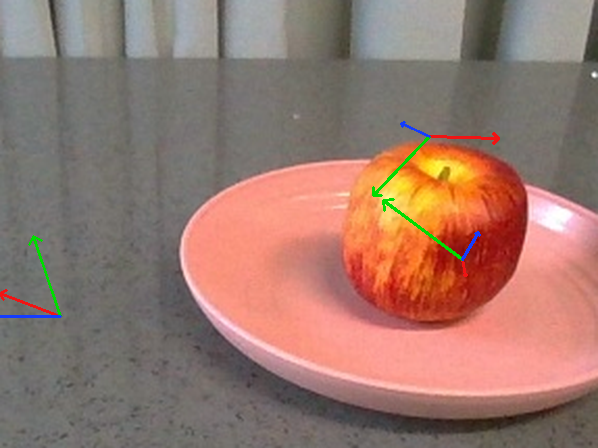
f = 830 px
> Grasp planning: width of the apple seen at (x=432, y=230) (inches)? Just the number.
2.7
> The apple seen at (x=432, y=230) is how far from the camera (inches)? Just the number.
11.9
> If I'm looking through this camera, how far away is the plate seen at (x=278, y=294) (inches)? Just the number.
13.9
